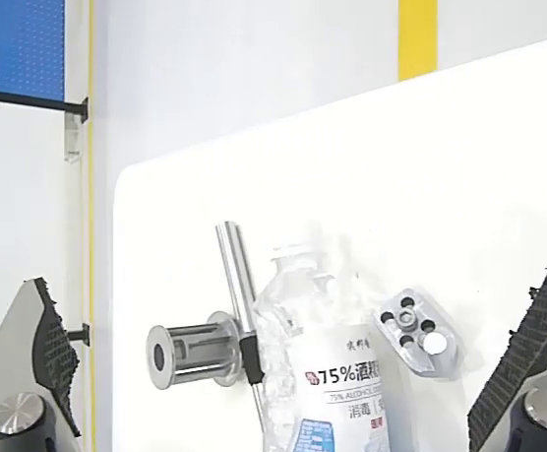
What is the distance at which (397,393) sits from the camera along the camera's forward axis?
0.785 ft

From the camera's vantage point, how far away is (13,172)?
276.0 centimetres

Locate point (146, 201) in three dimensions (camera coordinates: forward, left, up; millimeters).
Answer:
(534, 148, 26)

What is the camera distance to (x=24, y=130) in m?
2.80

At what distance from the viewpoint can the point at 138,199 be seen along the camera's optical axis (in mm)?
554

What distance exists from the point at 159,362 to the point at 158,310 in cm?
16.0

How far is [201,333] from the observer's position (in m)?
0.34

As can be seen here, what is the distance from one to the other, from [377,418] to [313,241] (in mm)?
120

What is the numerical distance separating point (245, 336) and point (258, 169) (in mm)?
124

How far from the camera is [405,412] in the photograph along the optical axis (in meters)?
0.23

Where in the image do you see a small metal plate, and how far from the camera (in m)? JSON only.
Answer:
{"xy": [419, 330], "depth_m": 0.225}

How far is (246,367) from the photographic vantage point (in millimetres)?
326

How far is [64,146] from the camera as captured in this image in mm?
2931

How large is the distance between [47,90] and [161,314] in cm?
282.7

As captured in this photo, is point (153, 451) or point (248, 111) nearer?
point (153, 451)

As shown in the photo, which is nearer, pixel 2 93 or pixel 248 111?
pixel 248 111

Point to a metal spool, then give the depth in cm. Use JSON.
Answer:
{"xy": [192, 358], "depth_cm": 33.0}

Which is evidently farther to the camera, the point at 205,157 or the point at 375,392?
the point at 205,157

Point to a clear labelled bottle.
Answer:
[334, 427]

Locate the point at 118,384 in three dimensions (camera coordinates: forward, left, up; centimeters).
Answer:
(59.7, 20.4, -20.4)

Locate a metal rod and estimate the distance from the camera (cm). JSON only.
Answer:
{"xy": [236, 273], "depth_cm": 35.1}
